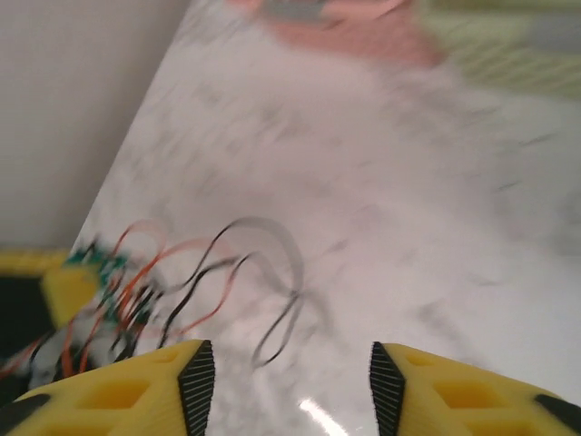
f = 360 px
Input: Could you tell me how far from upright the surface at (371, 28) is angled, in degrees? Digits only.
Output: 9
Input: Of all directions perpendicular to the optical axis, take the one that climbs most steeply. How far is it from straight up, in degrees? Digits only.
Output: 49
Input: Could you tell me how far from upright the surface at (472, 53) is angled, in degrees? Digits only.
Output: 8
